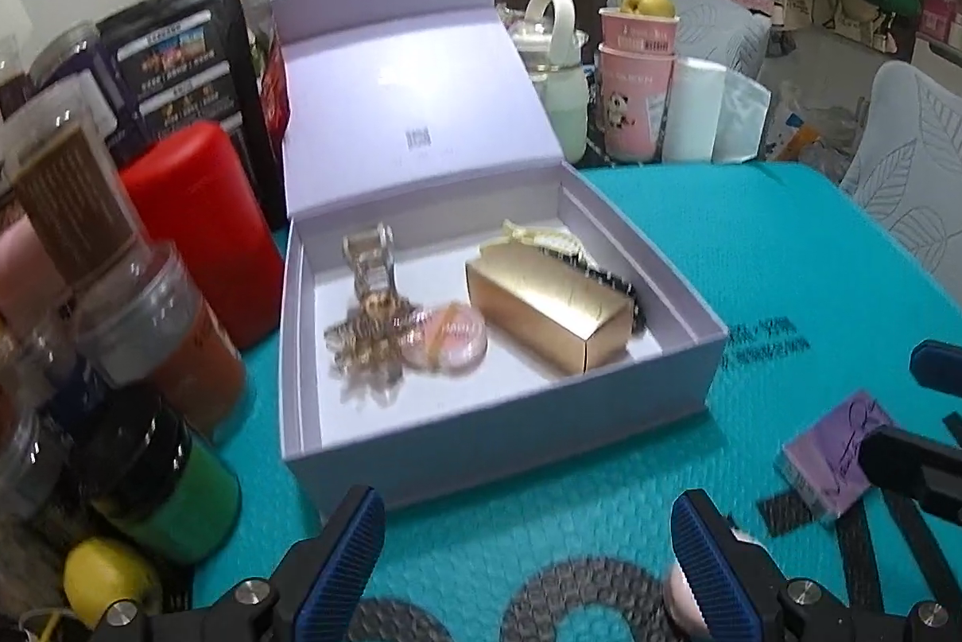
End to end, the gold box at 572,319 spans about 11.0cm.
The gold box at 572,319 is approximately 5.5cm in width.
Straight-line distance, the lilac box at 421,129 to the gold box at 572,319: 21.8cm.
